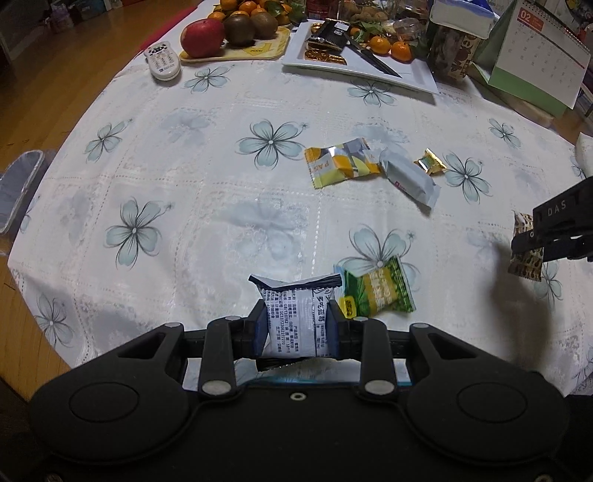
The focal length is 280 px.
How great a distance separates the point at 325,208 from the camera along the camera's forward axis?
0.882 feet

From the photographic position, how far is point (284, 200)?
0.27 meters

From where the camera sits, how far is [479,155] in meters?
0.32

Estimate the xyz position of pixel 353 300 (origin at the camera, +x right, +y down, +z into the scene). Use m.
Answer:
(0.043, 0.048, 0.218)

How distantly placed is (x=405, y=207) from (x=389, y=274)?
9.0 centimetres

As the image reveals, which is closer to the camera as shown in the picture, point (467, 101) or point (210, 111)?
point (210, 111)

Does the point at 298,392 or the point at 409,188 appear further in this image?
the point at 409,188

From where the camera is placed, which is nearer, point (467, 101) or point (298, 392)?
point (298, 392)

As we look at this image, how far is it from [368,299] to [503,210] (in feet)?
0.77

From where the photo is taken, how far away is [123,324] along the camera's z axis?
0.713 feet

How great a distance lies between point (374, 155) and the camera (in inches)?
11.78

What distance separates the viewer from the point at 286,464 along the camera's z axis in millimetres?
38

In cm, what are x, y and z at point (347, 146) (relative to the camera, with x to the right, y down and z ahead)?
(5.2, -10.3, 28.4)

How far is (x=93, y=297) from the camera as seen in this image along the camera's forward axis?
218mm

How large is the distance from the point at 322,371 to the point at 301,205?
155mm

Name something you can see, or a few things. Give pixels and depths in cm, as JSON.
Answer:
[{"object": "green packet", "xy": [376, 291], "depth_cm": 21.4}, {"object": "white-and-navy printed snack packet", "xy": [295, 315], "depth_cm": 14.7}, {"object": "small gold candy", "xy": [430, 161], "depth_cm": 28.2}, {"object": "grey bar wrapper", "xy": [410, 178], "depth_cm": 26.5}, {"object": "white rectangular tray", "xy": [415, 76], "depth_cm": 37.7}, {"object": "flowered tablecloth", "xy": [185, 178], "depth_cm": 27.8}]

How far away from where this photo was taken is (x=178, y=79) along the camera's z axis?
358mm

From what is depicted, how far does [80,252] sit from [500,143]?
23.74 inches
